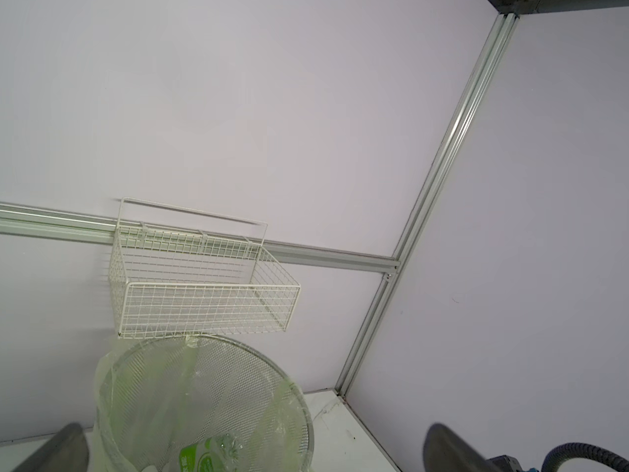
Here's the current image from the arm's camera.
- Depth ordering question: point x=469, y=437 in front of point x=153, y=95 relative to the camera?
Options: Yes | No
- No
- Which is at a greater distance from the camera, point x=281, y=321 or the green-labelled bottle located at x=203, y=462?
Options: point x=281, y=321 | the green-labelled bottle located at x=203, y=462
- point x=281, y=321
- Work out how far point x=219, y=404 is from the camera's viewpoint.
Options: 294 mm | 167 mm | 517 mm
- 517 mm
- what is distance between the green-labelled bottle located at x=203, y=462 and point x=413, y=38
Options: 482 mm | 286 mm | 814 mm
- 814 mm
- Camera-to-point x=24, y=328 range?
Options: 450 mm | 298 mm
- 450 mm
